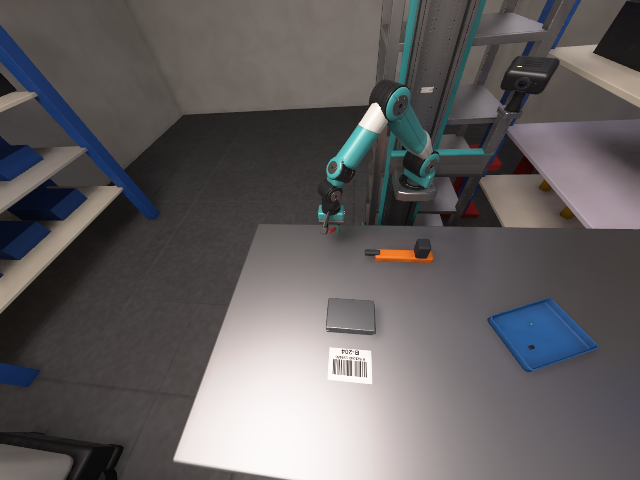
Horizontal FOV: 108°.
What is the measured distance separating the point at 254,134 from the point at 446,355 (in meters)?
3.788

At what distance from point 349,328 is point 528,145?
1562 mm

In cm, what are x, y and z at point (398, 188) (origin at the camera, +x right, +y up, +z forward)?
(34.0, 22.3, 100.2)

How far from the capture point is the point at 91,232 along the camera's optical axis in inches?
97.15

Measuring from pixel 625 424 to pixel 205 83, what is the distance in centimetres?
530.3

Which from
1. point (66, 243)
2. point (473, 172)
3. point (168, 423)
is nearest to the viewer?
point (473, 172)

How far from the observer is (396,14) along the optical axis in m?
0.738

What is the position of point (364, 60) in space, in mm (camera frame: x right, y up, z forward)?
(666, 2687, 3467)

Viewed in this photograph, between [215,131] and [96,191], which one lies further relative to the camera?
[215,131]

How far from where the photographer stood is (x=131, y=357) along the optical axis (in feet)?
5.260

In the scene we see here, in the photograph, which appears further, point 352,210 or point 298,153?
point 298,153

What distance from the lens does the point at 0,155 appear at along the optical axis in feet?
5.361

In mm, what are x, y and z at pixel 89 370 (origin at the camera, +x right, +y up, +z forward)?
(-1565, -886, 1572)

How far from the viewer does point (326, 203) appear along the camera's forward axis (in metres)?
0.816

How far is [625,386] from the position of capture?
2.012ft

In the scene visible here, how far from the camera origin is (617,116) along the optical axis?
1.791 meters

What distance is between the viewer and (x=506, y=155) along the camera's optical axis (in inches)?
106.53

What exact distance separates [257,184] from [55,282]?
6.731ft

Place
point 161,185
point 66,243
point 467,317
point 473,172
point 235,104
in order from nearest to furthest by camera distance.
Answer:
point 467,317 → point 473,172 → point 66,243 → point 161,185 → point 235,104

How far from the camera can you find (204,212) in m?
2.518

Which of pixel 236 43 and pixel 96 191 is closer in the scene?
pixel 96 191

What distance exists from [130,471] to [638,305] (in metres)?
2.315

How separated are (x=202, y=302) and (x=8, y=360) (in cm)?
137.3
